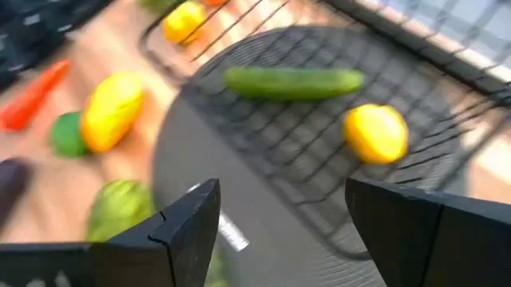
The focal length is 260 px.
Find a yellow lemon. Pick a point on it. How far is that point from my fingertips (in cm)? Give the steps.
Where the fingertips would meet: at (285, 188), depth ≈ 10.9 cm
Yellow lemon: at (375, 128), depth ≈ 26.3 cm
Forward = object depth − fingertip depth = 26.3 − 10.9 = 15.4 cm
Right of the fingertips ≈ 10.7 cm
Down from the fingertips ≈ -3.4 cm
Total distance = √(forward² + right² + down²) = √(15.4² + 10.7² + (-3.4)²) = 19.1 cm
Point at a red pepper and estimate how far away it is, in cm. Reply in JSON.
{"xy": [18, 114], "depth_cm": 42.0}
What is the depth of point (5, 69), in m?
0.448
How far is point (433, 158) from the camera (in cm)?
27.9
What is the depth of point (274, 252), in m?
0.282
